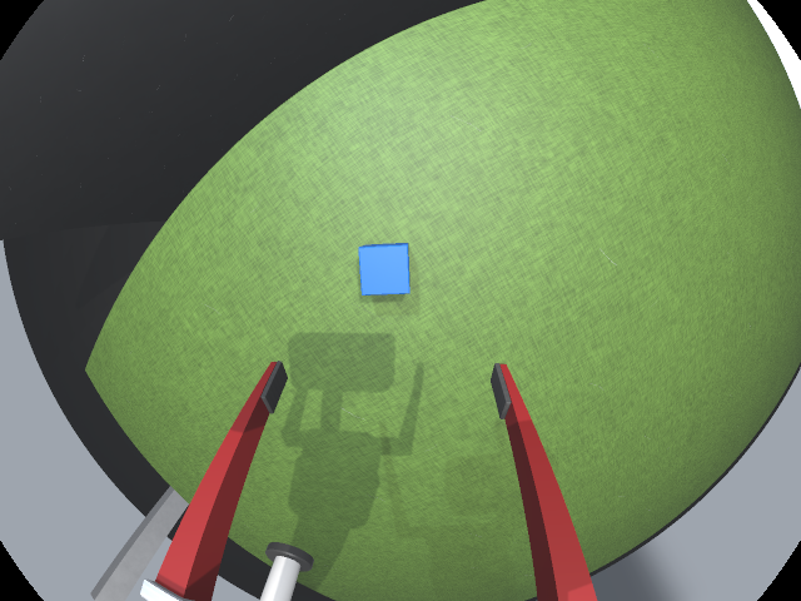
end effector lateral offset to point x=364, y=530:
Left 46 millimeters.
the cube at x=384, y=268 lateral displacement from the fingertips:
Left 8 millimeters.
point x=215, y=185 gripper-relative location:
Left 172 millimeters, up 56 millimeters and forward 160 millimeters.
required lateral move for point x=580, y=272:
Right.
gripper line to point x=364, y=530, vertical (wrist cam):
Down 371 millimeters.
